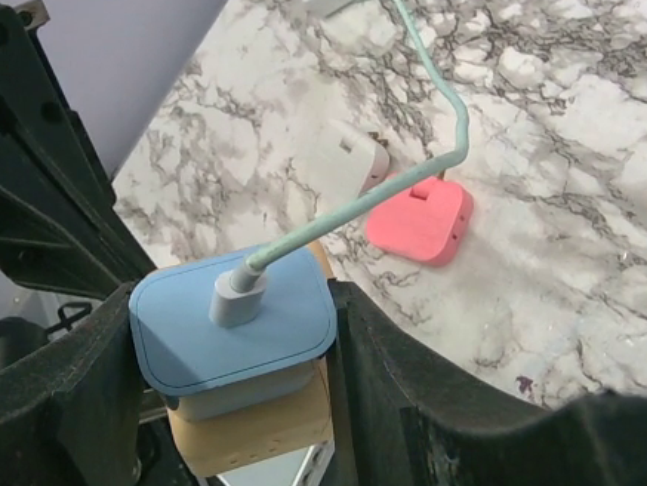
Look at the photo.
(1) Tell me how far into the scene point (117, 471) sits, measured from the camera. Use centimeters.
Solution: 10.1 cm
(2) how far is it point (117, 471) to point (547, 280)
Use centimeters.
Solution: 29.3 cm
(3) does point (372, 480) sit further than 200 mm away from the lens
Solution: no
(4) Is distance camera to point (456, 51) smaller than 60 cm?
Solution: yes
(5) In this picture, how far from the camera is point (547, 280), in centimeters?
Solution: 34.4 cm
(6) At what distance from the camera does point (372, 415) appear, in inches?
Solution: 3.5 in
